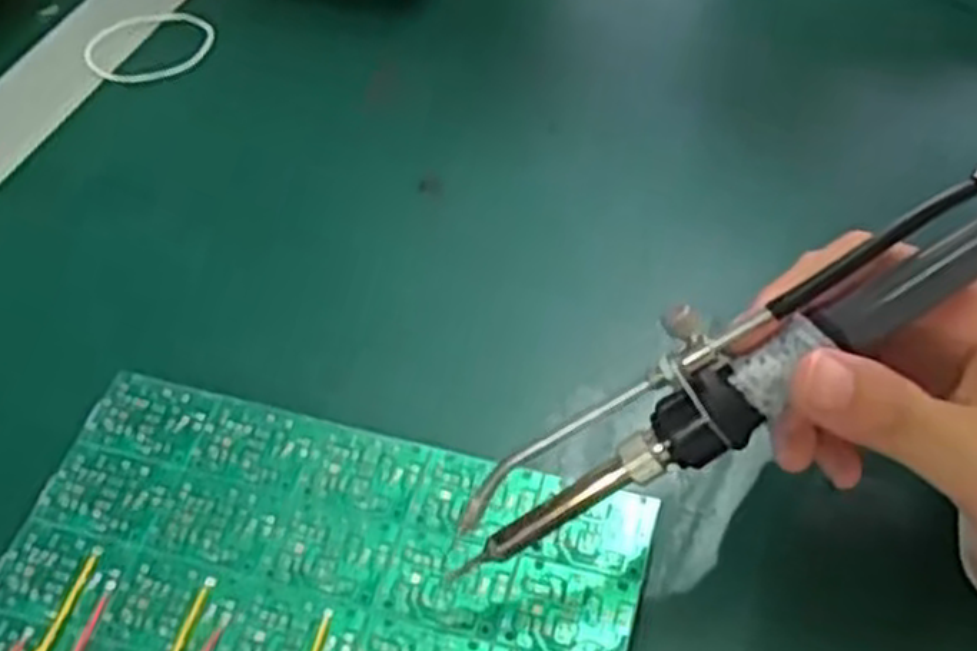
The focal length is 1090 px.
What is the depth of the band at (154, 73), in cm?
46.3
